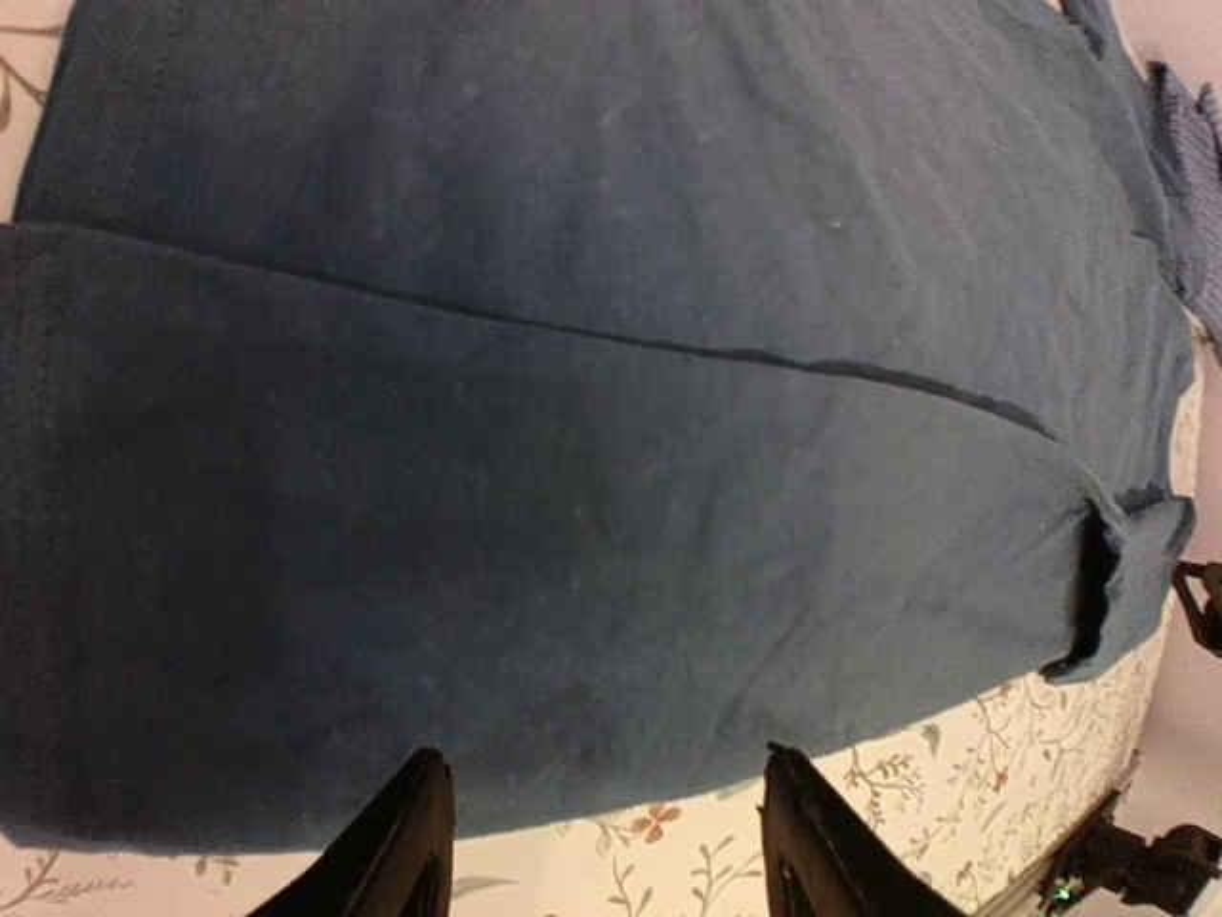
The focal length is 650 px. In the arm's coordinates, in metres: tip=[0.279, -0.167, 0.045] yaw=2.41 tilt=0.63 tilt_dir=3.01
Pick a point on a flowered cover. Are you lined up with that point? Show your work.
Flowered cover: pixel (978, 788)
Spot straight below the gripper: (501, 676)
Gap right in the image ≈ 0.244 m
Gap up in the image ≈ -0.141 m
Image right, in the arm's axes = (cos(yaw), sin(yaw)) = (cos(2.41), sin(2.41)) = (-0.744, 0.668)
Image up, in the arm's axes = (-sin(yaw), cos(yaw)) = (-0.668, -0.744)
Move = gap right · image right + gap up · image up = 0.244 · (-0.744, 0.668) + (-0.141) · (-0.668, -0.744) = (-0.087, 0.268) m
Target = tip + move = (0.279, -0.167) + (-0.087, 0.268) = (0.192, 0.101) m
Distance to move = √((-0.087)² + 0.268²) = 0.282 m
Lined up (within 0.02 m)? 0.282 ≥ 0.02, so no
